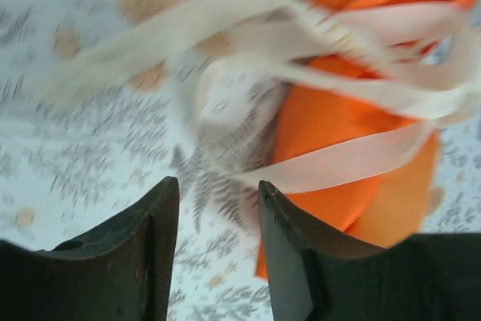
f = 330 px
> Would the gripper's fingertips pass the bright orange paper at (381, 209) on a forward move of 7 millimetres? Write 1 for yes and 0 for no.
0
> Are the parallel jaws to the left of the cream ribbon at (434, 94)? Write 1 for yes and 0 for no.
1
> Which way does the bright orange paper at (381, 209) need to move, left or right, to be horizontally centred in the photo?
left
